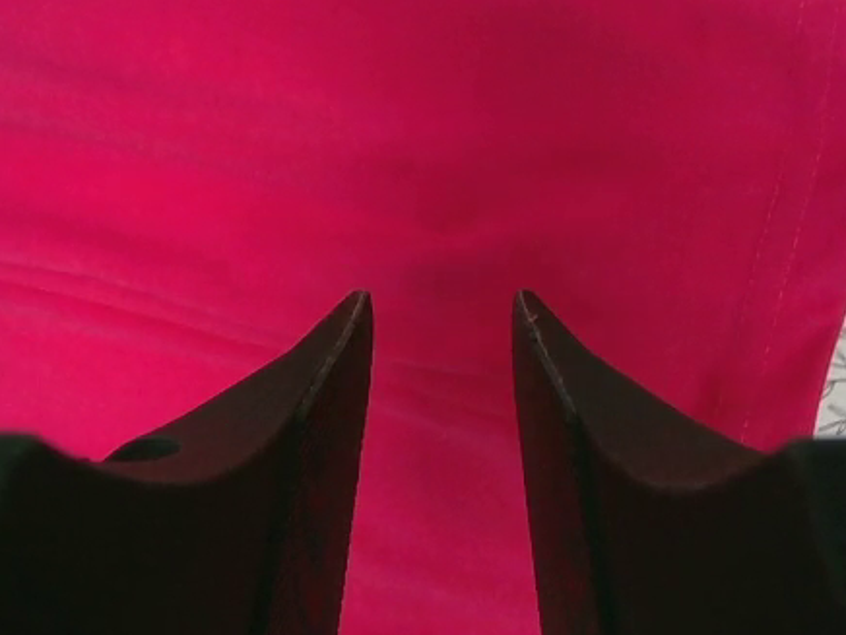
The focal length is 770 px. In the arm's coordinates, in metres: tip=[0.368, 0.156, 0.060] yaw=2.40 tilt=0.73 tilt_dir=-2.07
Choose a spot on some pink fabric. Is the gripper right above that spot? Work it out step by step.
Pink fabric: pixel (125, 144)
Where the gripper would land: (477, 260)
Gap right in the picture: about -0.093 m
Gap up in the picture: about 0.027 m
Picture right, in the arm's axes = (cos(yaw), sin(yaw)) = (cos(2.40), sin(2.40)) = (-0.737, 0.675)
Picture up, in the arm's axes = (-sin(yaw), cos(yaw)) = (-0.675, -0.737)
Move = gap right * picture right + gap up * picture up = -0.093 * (-0.737, 0.675) + 0.027 * (-0.675, -0.737) = (0.050, -0.083) m
Goal = tip + move = (0.368, 0.156) + (0.050, -0.083) = (0.418, 0.073) m
Distance to move = sqrt(0.050^2 + (-0.083)^2) = 0.097 m
Lined up (within 0.02 m)? 0.097 >= 0.02, so no
